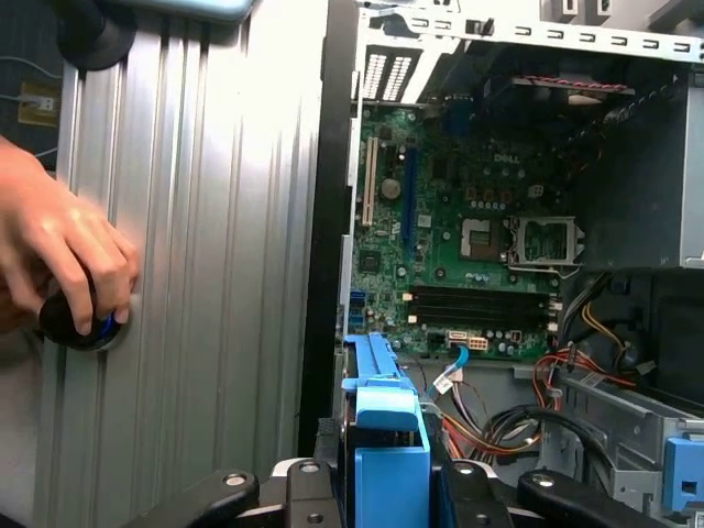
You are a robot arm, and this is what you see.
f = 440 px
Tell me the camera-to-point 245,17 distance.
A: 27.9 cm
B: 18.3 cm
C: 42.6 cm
C
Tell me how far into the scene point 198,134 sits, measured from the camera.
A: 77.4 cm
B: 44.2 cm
B
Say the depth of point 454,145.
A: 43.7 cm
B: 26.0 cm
A
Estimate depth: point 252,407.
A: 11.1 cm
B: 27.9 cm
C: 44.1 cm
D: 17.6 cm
C
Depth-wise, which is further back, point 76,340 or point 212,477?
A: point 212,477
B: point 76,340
B
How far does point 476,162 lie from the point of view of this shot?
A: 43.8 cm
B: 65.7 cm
A
